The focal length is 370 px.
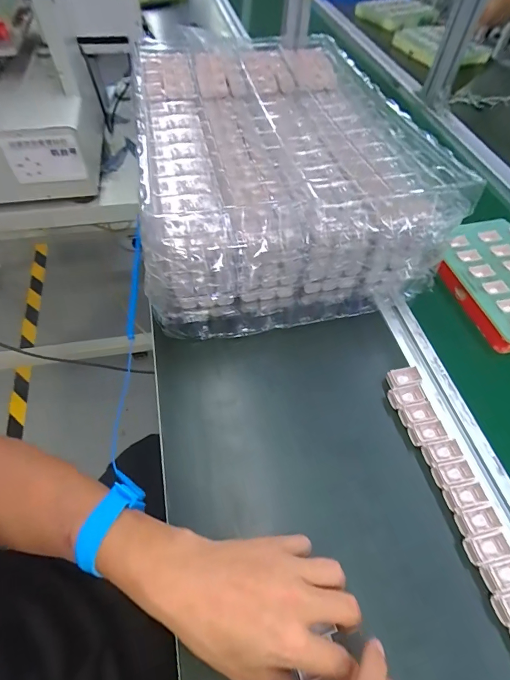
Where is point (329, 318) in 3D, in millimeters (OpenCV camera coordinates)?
(95, -28, 477)

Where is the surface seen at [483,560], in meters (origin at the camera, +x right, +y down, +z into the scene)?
(0.199, 0.193, 0.326)

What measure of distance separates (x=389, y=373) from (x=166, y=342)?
26.9 cm

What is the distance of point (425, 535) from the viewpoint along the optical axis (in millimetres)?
344

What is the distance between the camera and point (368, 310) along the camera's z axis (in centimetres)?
48.4

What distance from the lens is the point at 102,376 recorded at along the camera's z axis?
3.735 ft

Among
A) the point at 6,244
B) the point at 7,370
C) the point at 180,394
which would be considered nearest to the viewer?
the point at 180,394

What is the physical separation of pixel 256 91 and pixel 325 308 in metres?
0.35

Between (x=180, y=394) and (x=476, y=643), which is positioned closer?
(x=476, y=643)

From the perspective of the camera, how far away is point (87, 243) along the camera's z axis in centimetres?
144.2

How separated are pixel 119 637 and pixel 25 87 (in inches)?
35.37

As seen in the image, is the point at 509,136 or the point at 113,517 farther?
the point at 509,136

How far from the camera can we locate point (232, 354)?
45.1 cm

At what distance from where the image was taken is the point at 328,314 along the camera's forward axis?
47.7 centimetres

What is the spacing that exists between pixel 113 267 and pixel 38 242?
0.958 ft

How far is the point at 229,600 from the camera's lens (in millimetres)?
246

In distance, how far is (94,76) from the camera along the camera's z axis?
2.838ft

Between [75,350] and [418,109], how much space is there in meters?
1.14

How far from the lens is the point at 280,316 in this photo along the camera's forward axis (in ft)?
1.51

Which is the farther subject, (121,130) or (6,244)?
(6,244)

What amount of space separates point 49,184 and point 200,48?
0.36 metres

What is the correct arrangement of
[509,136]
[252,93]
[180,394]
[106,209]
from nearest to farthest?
[180,394] < [252,93] < [106,209] < [509,136]

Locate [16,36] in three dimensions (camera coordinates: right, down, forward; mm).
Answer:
(-462, -587, 705)
